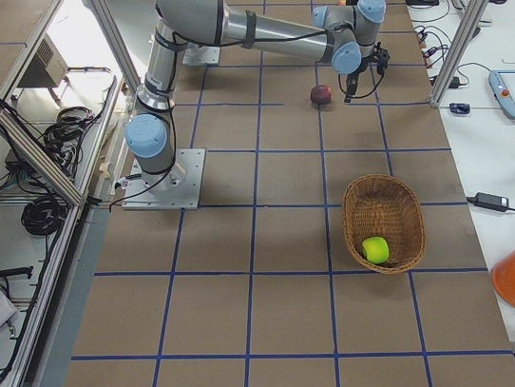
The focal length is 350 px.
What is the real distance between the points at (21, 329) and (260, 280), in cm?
132.6
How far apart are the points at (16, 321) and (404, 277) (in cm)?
174.6
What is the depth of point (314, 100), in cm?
139.6
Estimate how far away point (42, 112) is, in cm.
231.6
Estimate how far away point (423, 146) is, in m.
1.30
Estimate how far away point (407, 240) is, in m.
1.09
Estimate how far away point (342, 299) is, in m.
1.02
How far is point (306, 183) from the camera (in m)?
1.23
